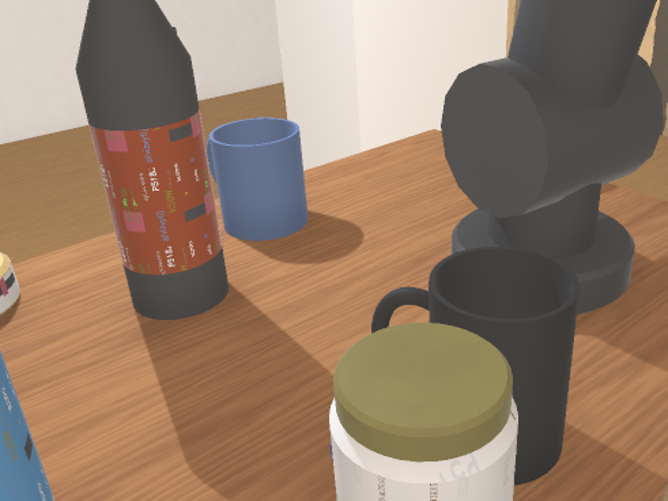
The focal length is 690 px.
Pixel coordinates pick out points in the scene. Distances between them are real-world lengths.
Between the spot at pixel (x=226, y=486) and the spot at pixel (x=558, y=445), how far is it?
Roughly 18.3 cm
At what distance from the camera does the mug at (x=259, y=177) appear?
Roughly 61.9 cm
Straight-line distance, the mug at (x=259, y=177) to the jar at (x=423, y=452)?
Roughly 42.1 cm
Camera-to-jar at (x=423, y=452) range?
Roughly 23.2 cm
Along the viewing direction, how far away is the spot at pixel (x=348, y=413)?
Roughly 24.3 cm
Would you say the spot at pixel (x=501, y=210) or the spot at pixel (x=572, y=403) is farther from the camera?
The spot at pixel (x=501, y=210)
